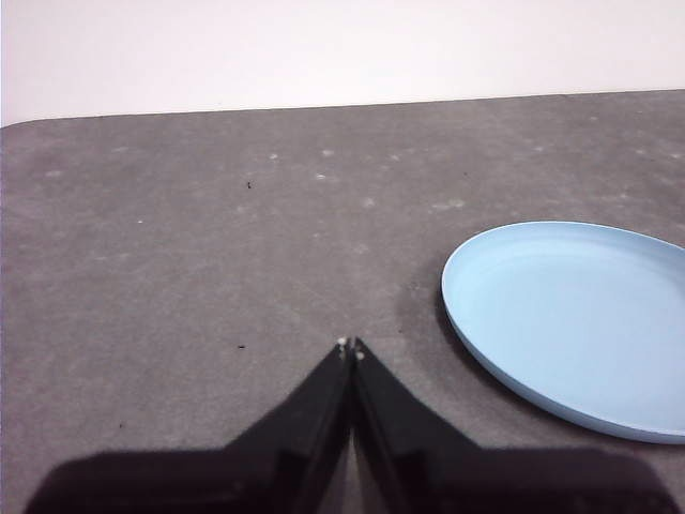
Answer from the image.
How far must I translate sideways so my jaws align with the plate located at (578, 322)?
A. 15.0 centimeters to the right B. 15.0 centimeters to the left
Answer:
A. 15.0 centimeters to the right
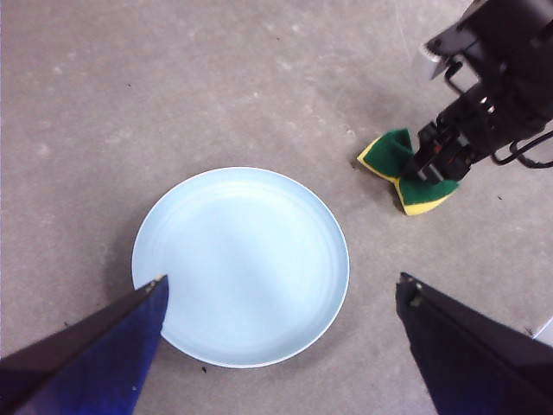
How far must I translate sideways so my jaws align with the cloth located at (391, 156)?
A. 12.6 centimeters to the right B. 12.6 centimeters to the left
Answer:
A. 12.6 centimeters to the right
